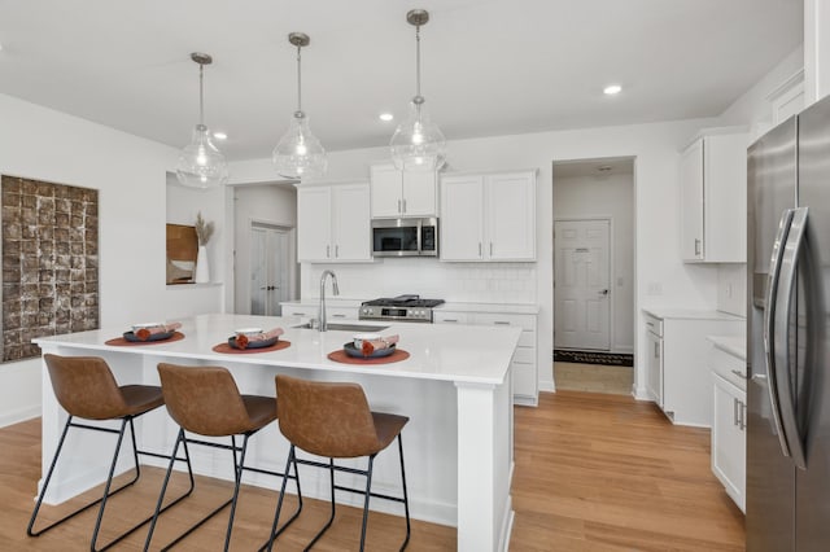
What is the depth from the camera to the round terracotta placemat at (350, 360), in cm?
191.9
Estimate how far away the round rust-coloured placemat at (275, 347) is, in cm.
210.9
